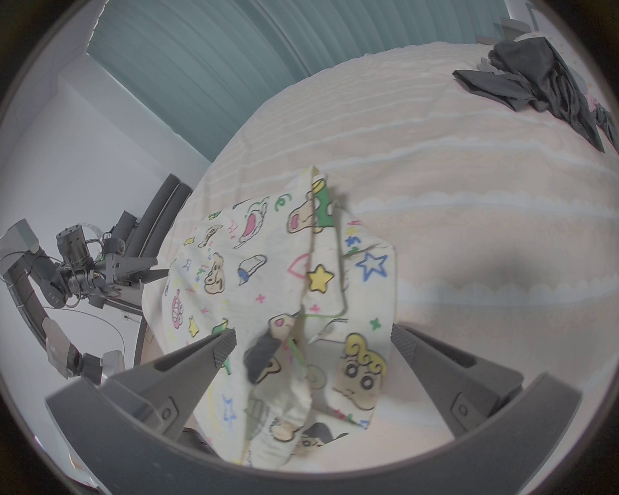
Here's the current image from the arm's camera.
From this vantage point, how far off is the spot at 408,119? The spot at 408,119 is at a depth of 6.9 in.
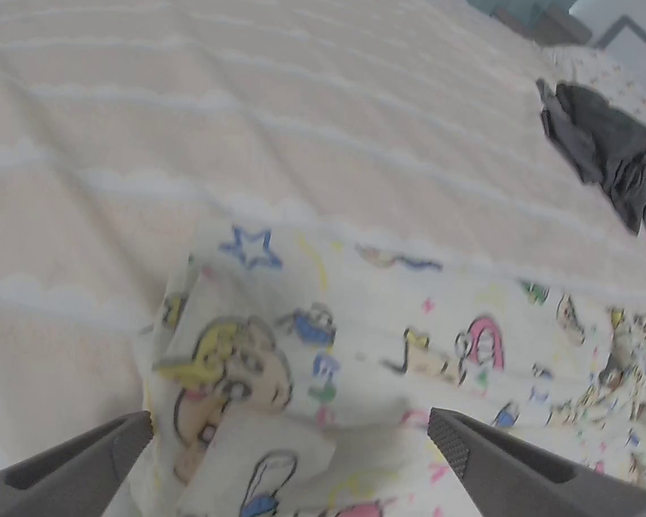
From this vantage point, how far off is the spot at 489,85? The spot at 489,85 is at a depth of 15.5 in.
